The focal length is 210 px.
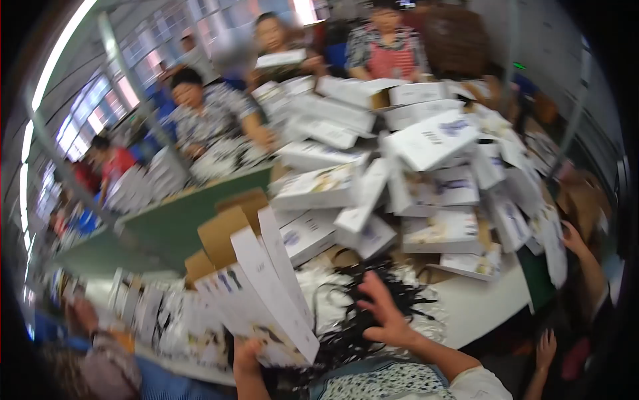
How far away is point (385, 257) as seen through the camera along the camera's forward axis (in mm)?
494

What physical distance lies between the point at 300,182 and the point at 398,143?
0.824 feet

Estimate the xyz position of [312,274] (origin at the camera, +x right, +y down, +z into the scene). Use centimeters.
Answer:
(-1.6, 16.9, 49.2)

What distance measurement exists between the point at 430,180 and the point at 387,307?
306 mm

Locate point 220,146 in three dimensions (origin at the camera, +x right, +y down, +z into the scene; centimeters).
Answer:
(-52.5, -32.3, 97.4)

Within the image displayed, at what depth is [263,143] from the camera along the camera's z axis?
82.1 cm

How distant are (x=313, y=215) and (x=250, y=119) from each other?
56.6cm

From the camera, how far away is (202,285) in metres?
0.239

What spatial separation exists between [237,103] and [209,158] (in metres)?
0.332

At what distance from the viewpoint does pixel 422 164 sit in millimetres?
322

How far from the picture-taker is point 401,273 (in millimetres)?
453

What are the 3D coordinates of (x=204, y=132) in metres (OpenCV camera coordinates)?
(-0.688, -0.452, 1.043)

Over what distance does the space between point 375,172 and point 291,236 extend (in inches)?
10.83

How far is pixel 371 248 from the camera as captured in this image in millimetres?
477

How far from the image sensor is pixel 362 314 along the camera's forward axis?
0.385 m

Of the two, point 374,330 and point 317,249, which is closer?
point 374,330

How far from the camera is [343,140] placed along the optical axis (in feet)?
1.584

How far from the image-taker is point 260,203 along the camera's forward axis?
289 millimetres

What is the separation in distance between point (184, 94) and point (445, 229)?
1272 mm
